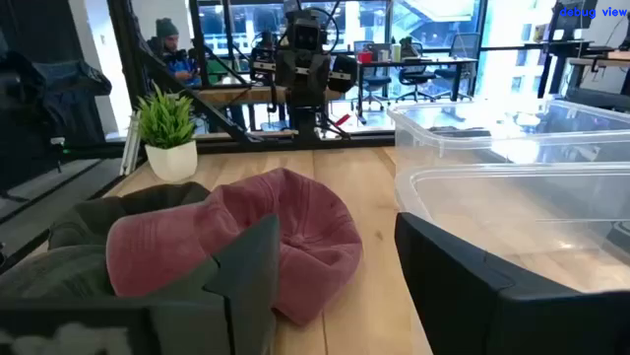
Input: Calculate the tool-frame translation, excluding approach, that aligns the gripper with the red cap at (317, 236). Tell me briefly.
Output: That's 0.6 cm left and 12.7 cm down.
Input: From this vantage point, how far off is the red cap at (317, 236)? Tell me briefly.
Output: 34.8 cm from the camera.
